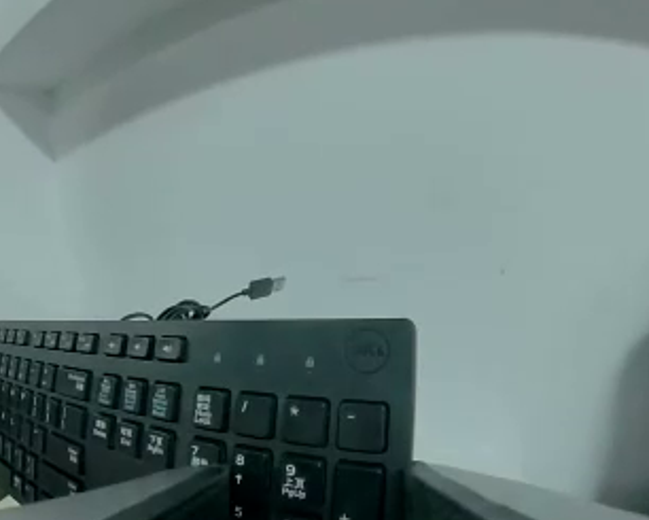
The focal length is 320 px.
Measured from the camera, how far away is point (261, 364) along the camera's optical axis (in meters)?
0.105

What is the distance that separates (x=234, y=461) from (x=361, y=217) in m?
0.276

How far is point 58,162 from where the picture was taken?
1.597ft

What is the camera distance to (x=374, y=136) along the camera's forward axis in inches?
13.46

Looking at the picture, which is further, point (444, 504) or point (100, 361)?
point (100, 361)

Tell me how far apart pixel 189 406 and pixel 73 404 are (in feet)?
0.236

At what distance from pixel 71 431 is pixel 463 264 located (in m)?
0.319

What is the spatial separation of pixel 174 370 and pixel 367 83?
0.355 meters

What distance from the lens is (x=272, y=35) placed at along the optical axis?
1.282 feet

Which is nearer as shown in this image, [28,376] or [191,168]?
[28,376]

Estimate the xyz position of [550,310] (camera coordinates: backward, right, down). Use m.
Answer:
(-0.255, 0.206, 0.041)

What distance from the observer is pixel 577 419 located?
0.722ft

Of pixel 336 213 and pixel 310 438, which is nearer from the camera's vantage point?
pixel 310 438

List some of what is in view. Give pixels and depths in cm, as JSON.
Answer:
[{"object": "keyboard", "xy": [132, 389], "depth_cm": 11.2}]

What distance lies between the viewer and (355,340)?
10.2cm

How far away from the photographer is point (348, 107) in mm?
353

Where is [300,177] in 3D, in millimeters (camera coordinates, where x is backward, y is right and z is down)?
(-363, -27, -94)

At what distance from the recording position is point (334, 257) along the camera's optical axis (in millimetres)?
334
